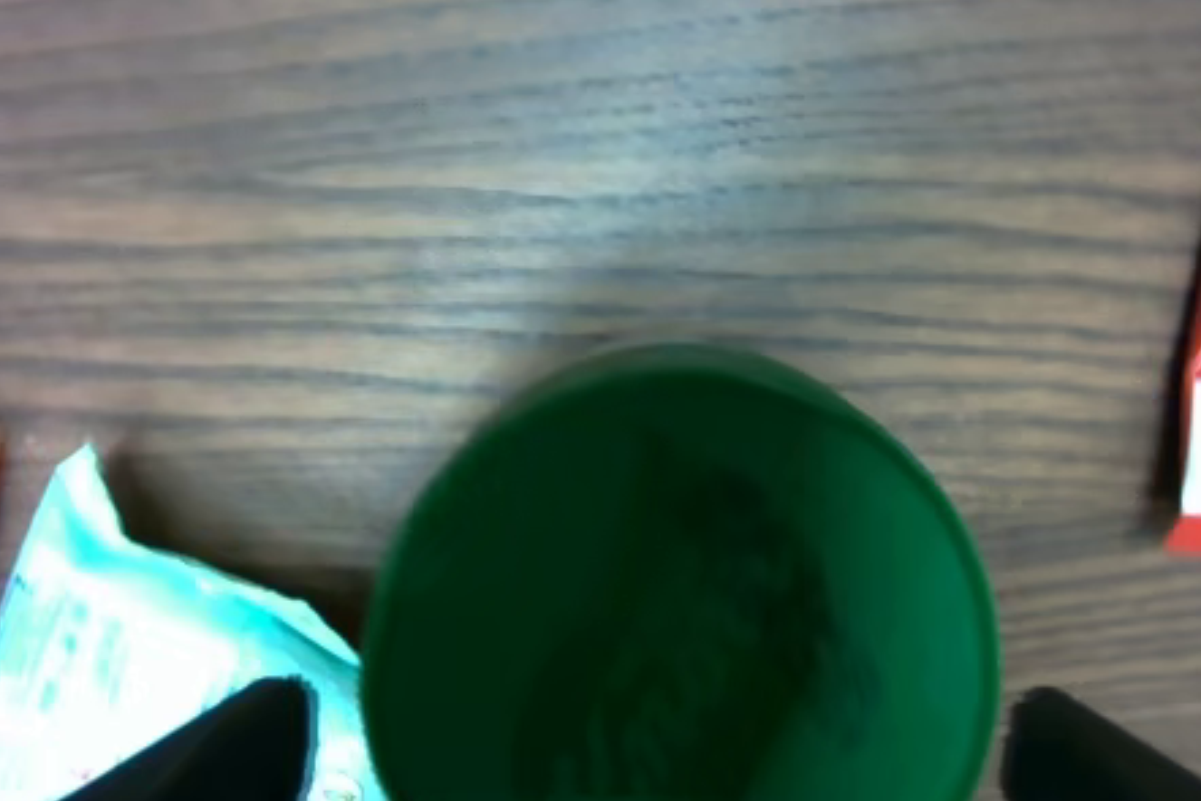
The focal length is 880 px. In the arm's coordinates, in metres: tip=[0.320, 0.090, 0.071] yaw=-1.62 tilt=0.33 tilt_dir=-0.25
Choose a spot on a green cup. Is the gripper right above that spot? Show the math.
Green cup: pixel (680, 620)
Spot straight below the gripper: (664, 729)
Gap right in the image ≈ 0.001 m
Gap up in the image ≈ 0.015 m
Image right, in the arm's axes = (cos(yaw), sin(yaw)) = (cos(-1.62), sin(-1.62)) = (-0.049, -0.999)
Image up, in the arm's axes = (-sin(yaw), cos(yaw)) = (0.999, -0.049)
Move = gap right × image right + gap up × image up = 0.001 × (-0.049, -0.999) + 0.015 × (0.999, -0.049) = (0.015, -0.002) m
Goal = tip + move = (0.320, 0.090) + (0.015, -0.002) = (0.335, 0.088) m
Length of the move = √(0.015² + (-0.002)²) = 0.015 m
Lined up (within 0.02 m)? 0.015 < 0.02, so yes
